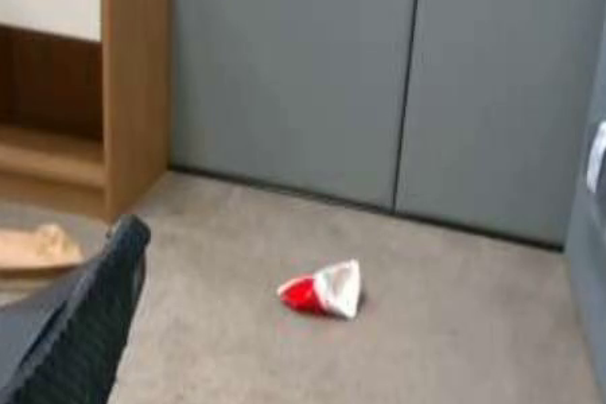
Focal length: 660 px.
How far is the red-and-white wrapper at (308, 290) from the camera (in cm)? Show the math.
True span ≈ 13.8 cm
Endpoints: (278, 290), (360, 290)
Apparent span = 360 - 278 = 82 px
Distance from the camera = focal length * true span / apparent span = 660 * 13.8 / 82 = 111.1 cm
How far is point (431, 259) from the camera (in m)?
1.345
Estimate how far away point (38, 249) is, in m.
1.045
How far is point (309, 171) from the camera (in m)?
1.509
